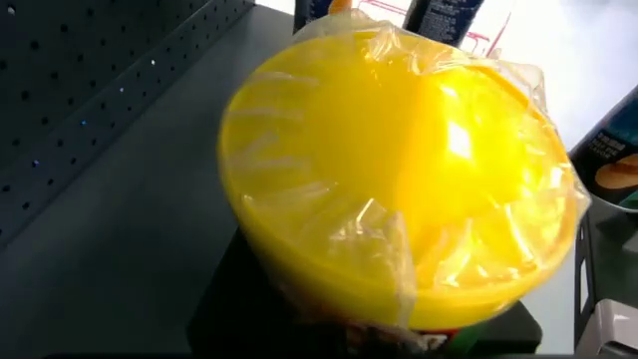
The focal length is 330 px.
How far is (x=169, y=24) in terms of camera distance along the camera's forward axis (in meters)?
0.356

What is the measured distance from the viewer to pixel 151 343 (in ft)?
0.741

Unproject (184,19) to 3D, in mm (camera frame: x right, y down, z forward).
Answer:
(-156, -192, 378)

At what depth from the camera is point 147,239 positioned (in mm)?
269

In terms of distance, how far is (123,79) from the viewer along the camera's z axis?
0.315 m

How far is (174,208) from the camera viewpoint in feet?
0.950

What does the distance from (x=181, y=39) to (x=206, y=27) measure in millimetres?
55

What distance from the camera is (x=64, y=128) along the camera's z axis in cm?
26.9

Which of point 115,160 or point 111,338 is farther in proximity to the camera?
point 115,160

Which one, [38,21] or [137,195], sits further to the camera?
[137,195]

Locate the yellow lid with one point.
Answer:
(400, 171)

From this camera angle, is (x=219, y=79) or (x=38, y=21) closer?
(x=38, y=21)

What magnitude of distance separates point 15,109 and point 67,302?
0.143 metres

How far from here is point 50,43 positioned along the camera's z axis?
0.240 meters

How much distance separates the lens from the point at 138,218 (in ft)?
0.917

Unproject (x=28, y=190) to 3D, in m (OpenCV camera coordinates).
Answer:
(-0.229, 0.005, 0.255)

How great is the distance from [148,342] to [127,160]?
175 mm

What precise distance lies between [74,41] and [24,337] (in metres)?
0.221
